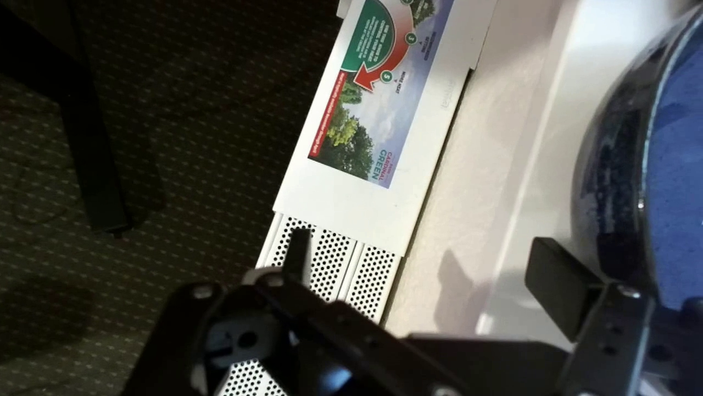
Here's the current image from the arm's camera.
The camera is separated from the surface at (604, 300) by 10.8 cm.
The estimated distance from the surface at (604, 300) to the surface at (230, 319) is 10.0 cm.
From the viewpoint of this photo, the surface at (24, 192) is 87.3 cm away.
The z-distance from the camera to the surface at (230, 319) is 10.8 cm.
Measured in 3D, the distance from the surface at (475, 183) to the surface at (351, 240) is 12.0 cm.
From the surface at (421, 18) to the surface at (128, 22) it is 82.0 cm.
